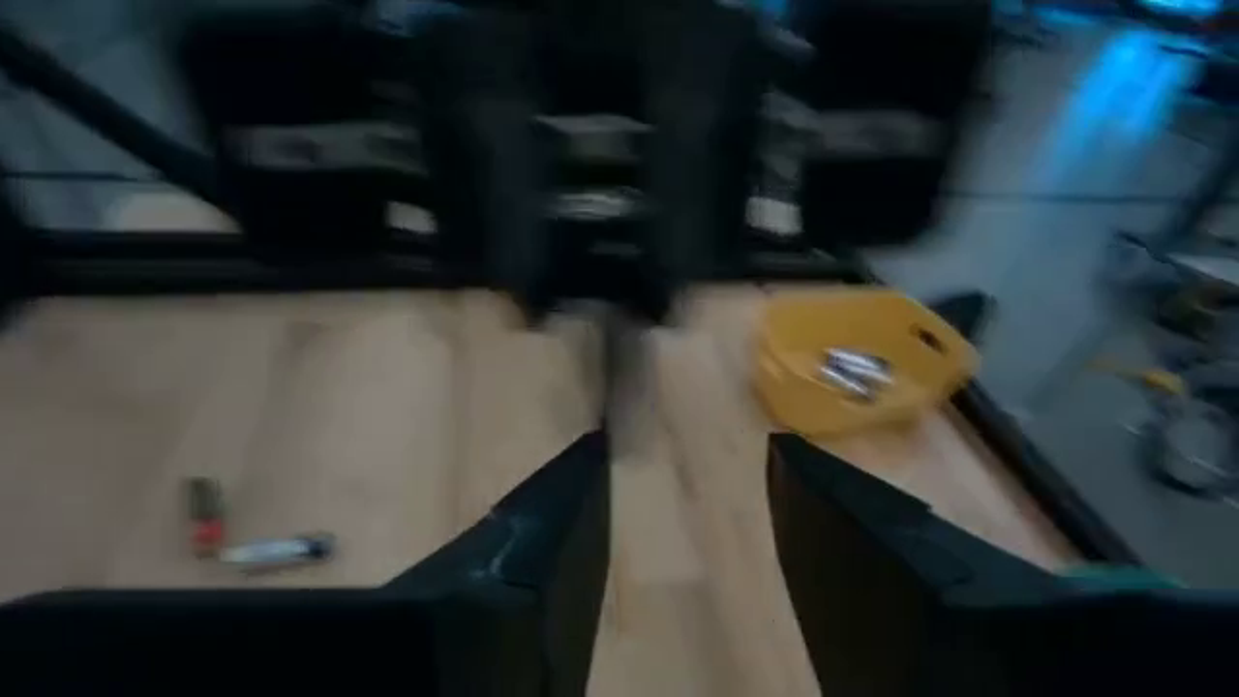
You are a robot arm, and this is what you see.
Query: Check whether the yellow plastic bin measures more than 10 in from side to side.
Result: No
